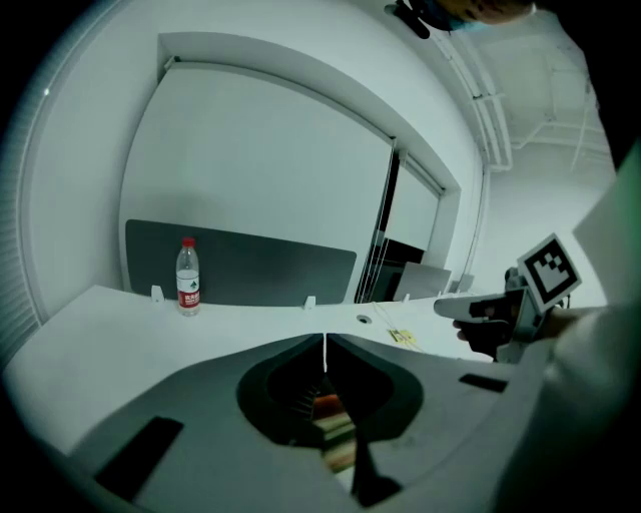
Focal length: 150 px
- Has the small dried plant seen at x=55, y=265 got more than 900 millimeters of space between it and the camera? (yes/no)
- small dried plant not found
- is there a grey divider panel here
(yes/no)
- yes
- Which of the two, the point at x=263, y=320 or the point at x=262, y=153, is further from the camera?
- the point at x=262, y=153
